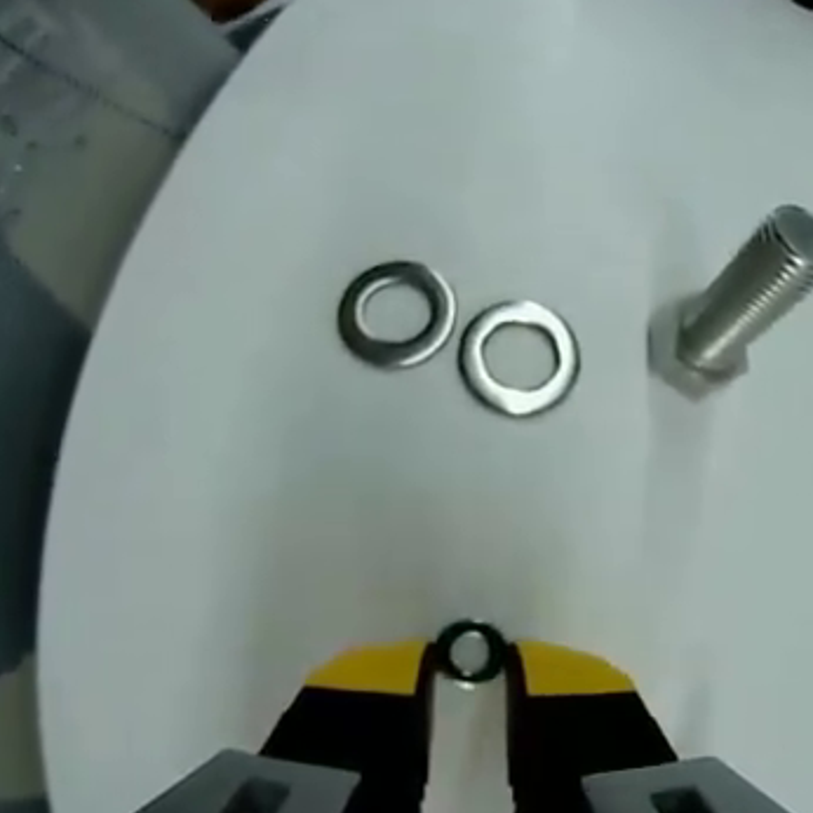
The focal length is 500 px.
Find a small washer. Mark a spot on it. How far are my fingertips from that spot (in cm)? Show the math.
Where the fingertips would meet: at (469, 654), depth ≈ 12.5 cm
Small washer: at (518, 402), depth ≈ 13.8 cm
Forward = object depth − fingertip depth = 13.8 − 12.5 = 1.3 cm
Right of the fingertips ≈ 1.4 cm
Down from the fingertips ≈ -6.8 cm
Total distance = √(forward² + right² + down²) = √(1.3² + 1.4² + (-6.8)²) = 7.1 cm
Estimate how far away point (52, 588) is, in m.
0.123
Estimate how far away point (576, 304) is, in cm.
14.8
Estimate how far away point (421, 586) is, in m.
0.126
